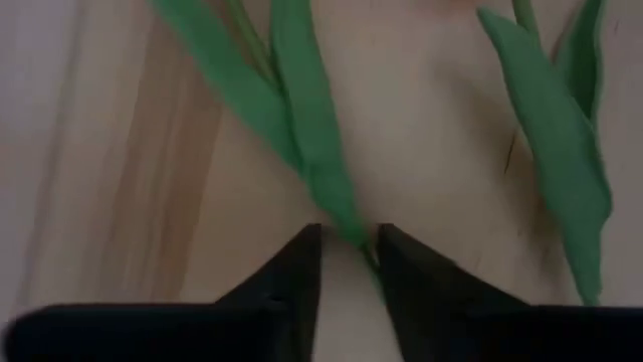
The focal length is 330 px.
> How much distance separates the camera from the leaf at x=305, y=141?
About 0.096 meters.
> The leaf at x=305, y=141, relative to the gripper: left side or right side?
Left.
